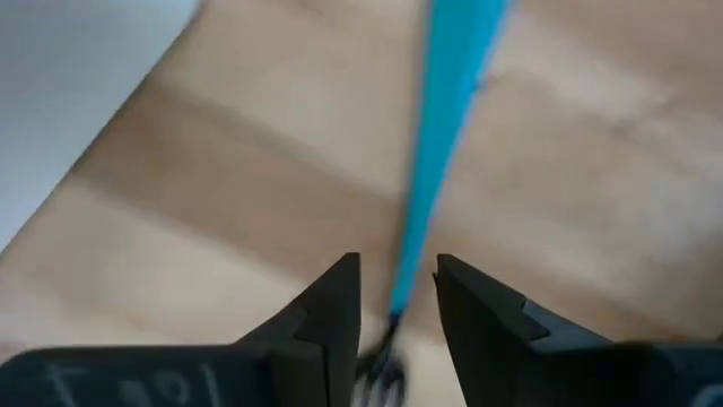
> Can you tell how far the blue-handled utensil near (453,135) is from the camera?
0.097 m
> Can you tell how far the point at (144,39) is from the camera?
0.097 m
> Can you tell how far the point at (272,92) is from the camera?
0.098 m
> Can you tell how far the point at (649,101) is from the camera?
0.089 m
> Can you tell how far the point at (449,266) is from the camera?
0.094 m
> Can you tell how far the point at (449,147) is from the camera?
0.099 m
